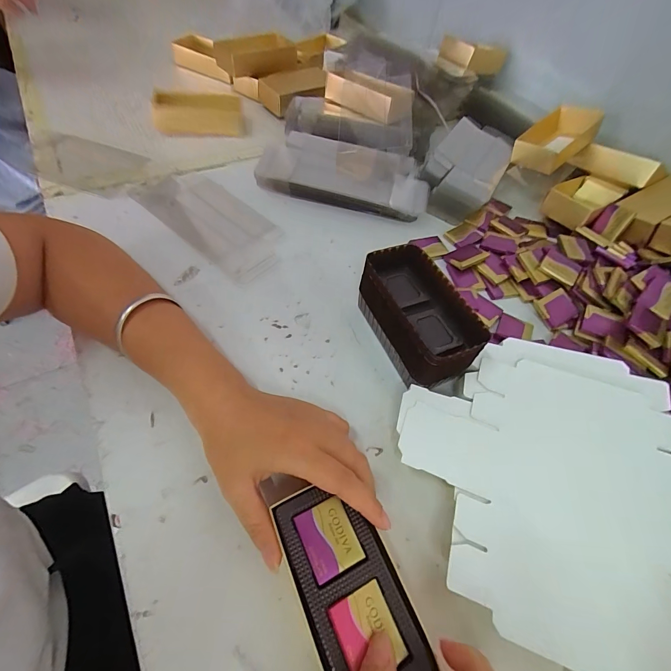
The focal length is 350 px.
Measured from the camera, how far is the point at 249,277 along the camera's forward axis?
14.09 inches

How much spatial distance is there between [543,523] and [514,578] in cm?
4.3

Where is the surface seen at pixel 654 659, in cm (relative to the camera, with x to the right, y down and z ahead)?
(18.0, 18.3, 19.6)

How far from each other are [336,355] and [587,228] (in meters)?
0.343

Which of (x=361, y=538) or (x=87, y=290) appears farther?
(x=87, y=290)

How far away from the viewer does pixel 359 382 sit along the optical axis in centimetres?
30.5

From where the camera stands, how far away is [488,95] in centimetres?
55.5

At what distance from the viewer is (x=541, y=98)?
0.561 m

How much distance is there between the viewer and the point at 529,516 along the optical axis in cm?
23.7

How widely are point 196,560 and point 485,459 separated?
209 millimetres

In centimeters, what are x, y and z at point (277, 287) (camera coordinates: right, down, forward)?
(-5.9, -4.8, 35.2)

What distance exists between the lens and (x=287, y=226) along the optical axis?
0.406 m

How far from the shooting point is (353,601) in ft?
0.642

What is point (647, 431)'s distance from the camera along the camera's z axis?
266 millimetres

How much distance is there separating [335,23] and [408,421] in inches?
36.12

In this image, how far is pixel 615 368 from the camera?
0.290 meters

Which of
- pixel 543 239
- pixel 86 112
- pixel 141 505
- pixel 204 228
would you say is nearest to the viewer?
pixel 141 505

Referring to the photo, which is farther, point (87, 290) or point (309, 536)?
point (87, 290)

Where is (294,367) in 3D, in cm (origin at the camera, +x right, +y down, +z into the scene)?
(-3.7, 2.9, 30.6)

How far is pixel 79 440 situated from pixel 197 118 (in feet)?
2.925

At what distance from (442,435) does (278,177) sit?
341 mm

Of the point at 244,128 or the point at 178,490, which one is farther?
the point at 244,128

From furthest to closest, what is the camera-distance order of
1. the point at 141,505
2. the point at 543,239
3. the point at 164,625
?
the point at 543,239, the point at 141,505, the point at 164,625
